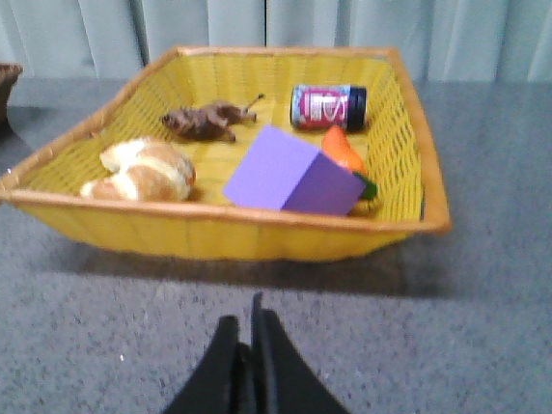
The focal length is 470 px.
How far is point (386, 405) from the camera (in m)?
0.244
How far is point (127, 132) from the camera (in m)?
0.477
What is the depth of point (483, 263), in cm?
33.6
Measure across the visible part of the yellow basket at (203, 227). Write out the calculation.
True size: about 29.7 cm
Edge pixels: (36, 151), (437, 155)
Size in the image = sqrt((437 - 36)^2 + (155 - 151)^2) = 401 px
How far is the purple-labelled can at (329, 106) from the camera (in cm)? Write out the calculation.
True size: about 7.8 cm
Edge pixels: (290, 105), (366, 108)
Size in the image = sqrt((366 - 290)^2 + (108 - 105)^2) = 76 px
Depth = focal length * true size / size in the image = 470 * 7.8 / 76 = 48.2 cm
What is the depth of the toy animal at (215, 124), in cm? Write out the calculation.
True size: about 3.9 cm
Edge pixels: (212, 104), (218, 139)
Size in the image = sqrt((218 - 212)^2 + (139 - 104)^2) = 36 px
Depth = focal length * true size / size in the image = 470 * 3.9 / 36 = 50.9 cm
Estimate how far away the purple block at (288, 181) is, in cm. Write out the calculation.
True size: about 8.2 cm
Edge pixels: (242, 160), (350, 209)
Size in the image = sqrt((350 - 242)^2 + (209 - 160)^2) = 119 px
Depth = focal length * true size / size in the image = 470 * 8.2 / 119 = 32.4 cm
